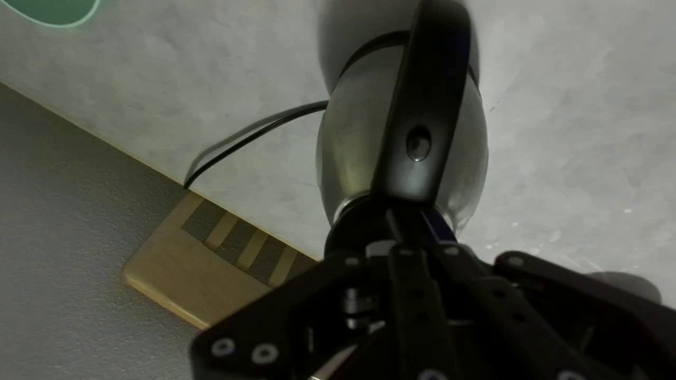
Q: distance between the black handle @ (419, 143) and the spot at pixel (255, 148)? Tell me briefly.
They're about 38.2 cm apart.
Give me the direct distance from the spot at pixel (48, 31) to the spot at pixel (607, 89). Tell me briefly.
65.2 cm or so.
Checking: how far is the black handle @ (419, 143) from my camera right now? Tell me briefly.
Somewhere near 18.6 cm.
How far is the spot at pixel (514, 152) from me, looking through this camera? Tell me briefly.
46.2 cm from the camera.
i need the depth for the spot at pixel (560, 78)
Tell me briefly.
It's roughly 40.2 cm from the lens.
